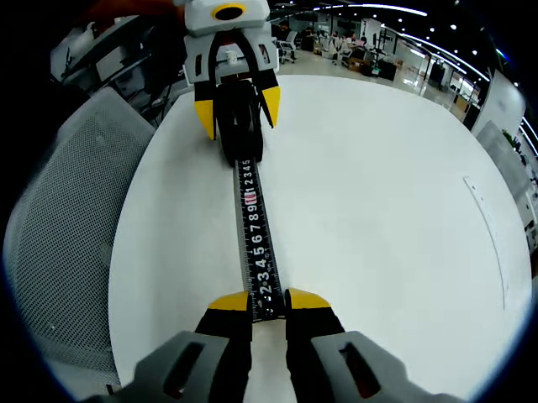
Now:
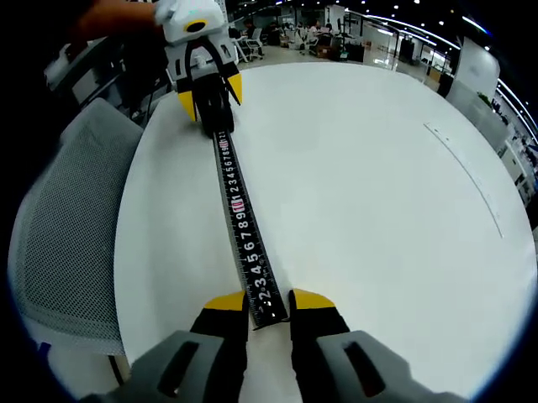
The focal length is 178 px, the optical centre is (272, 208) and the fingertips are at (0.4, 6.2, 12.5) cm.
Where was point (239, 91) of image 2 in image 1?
[275, 110]
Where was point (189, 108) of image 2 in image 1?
[207, 121]
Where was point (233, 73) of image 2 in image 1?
[270, 85]
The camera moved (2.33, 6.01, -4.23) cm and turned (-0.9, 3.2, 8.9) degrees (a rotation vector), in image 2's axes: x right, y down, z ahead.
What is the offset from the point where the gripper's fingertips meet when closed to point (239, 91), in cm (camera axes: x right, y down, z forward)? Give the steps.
Same point in image 1: (275, 110)
Lens distortion: too large to triangulate
Depth ≈ 21.2 cm
Right of the camera ≈ -4.7 cm
Down from the camera ≈ -16.8 cm
Offset = (right, down, depth) - fingertips = (-4.7, -16.8, 21.2) - (0.4, 6.2, 12.5) = (-5.1, -23.0, 8.7) cm
Between the fingers? no
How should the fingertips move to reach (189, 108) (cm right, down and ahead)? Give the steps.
Same point in image 1: (207, 121)
Lens distortion: too large to triangulate
Depth ≈ 20.3 cm
Right of the camera ≈ -11.7 cm
Down from the camera ≈ -14.1 cm
Offset = (right, down, depth) - fingertips = (-11.7, -14.1, 20.3) - (0.4, 6.2, 12.5) = (-12.1, -20.3, 7.8) cm
Between the fingers? no
